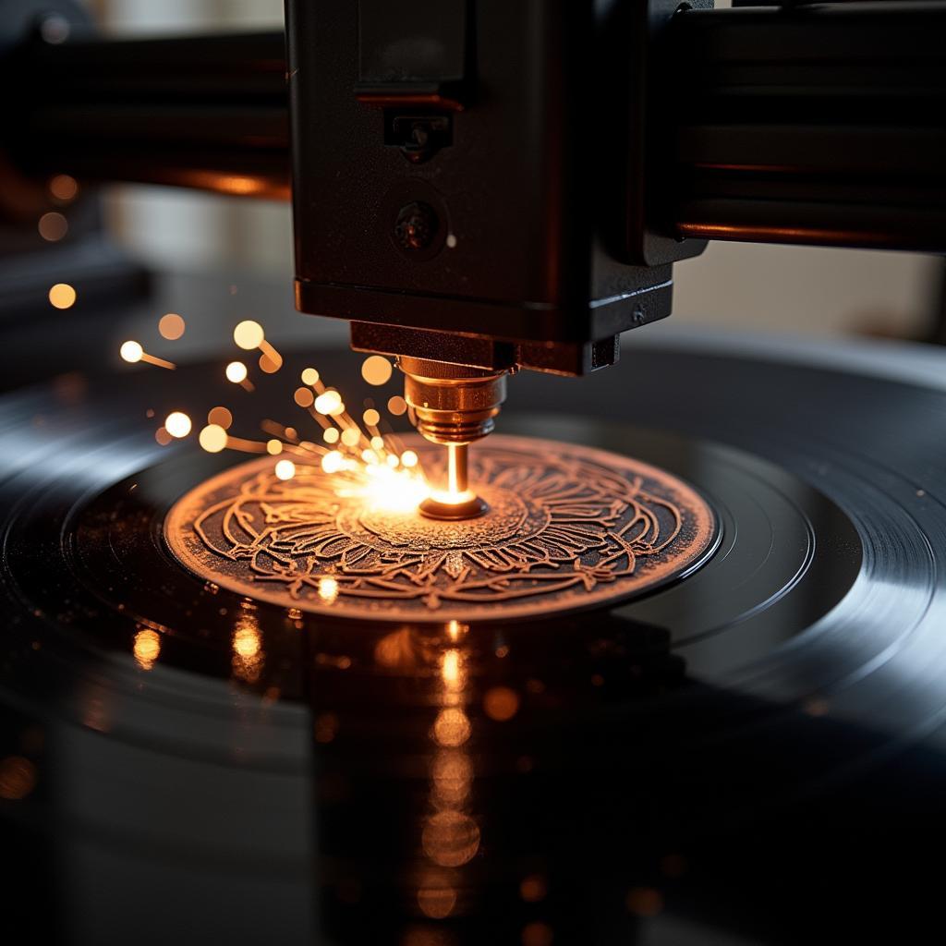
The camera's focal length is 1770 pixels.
Prompt: How much does the engraved circular disc located at [448, 563] measure along its longest side? Tell me briefly.
Response: Around 10.0 centimetres long.

Prompt: Please tell me the depth of the engraved circular disc located at [448, 563] as seen from the camera. Tell me briefly.
Response: Maybe 31.4 centimetres.

